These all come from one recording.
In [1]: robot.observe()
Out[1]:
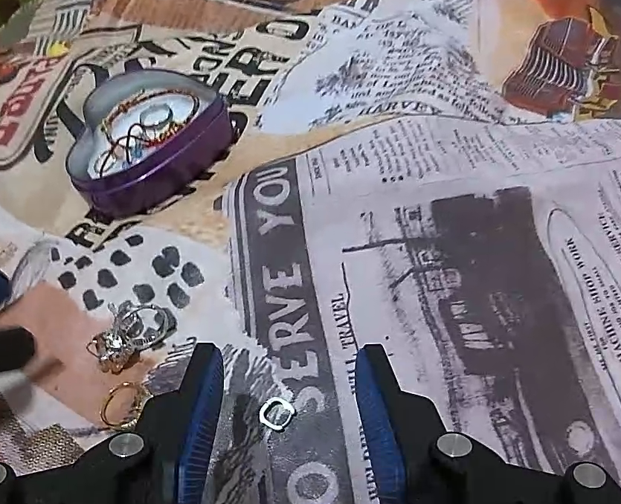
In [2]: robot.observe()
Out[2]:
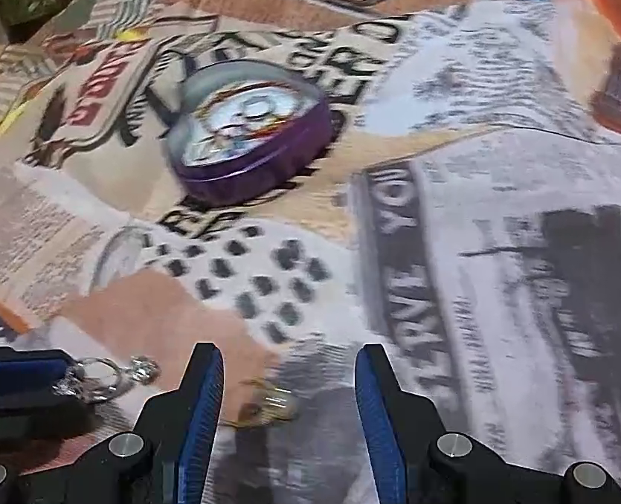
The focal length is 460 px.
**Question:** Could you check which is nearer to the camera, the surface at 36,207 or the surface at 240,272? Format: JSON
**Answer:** {"value": "surface at 240,272"}

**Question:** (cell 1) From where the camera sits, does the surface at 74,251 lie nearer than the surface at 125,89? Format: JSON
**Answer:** {"value": true}

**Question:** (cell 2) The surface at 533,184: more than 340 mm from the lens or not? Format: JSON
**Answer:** {"value": false}

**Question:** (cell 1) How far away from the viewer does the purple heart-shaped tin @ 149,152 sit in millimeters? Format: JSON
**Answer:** {"value_mm": 245}

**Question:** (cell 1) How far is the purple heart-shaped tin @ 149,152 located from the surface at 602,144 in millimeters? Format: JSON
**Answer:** {"value_mm": 269}

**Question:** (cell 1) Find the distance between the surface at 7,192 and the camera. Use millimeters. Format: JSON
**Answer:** {"value_mm": 270}

